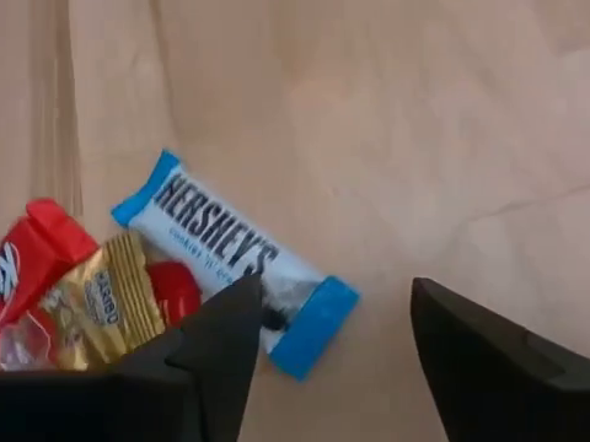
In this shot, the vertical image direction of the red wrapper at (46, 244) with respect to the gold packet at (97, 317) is up.
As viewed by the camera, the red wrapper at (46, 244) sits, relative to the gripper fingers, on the left.
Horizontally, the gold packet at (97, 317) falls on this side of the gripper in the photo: left
